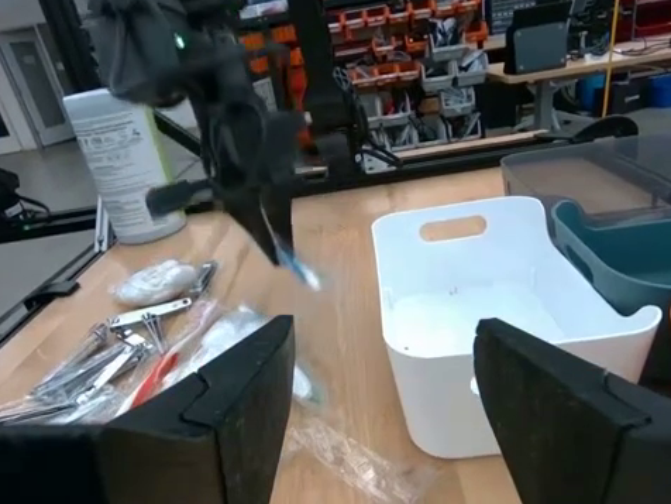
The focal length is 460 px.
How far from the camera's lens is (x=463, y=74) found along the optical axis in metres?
2.258

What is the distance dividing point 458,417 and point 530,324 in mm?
145

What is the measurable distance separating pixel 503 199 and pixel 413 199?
0.906 ft

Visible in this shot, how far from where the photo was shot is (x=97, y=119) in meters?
0.606

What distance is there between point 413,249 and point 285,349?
0.318 meters

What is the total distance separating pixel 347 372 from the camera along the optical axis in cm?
34.3

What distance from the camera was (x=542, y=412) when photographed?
2.89 inches

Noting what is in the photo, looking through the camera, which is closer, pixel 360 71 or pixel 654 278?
pixel 654 278

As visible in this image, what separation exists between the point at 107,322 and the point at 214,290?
110mm

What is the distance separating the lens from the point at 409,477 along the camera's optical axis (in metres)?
0.252

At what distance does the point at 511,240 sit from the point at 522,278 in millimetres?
36

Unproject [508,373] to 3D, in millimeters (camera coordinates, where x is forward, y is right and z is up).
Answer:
(85, 32, -23)

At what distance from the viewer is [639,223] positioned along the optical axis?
0.364 meters

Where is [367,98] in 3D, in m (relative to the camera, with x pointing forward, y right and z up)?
(2.390, 0.166, 0.804)

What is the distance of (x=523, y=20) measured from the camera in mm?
2122

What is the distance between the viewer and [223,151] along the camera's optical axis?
1.218ft

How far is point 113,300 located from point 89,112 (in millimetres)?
262

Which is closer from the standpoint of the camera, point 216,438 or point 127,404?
point 216,438

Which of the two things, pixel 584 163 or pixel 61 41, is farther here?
pixel 61 41

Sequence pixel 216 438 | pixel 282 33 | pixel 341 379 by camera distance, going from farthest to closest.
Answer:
pixel 282 33
pixel 341 379
pixel 216 438

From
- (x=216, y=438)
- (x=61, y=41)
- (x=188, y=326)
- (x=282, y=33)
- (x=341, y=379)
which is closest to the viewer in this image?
(x=216, y=438)

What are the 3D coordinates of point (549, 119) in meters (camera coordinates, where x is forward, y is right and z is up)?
(2.822, 1.328, 0.824)

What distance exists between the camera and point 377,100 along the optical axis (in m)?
2.390
